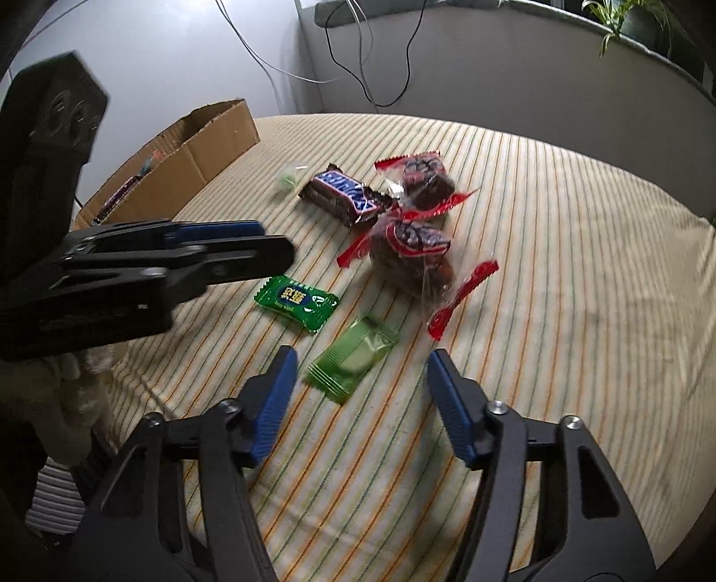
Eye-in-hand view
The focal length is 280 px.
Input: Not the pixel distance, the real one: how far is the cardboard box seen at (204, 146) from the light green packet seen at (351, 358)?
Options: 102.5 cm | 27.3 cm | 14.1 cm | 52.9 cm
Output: 27.3 cm
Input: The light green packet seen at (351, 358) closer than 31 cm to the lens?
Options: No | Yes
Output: Yes
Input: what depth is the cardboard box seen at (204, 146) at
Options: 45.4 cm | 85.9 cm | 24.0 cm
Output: 24.0 cm
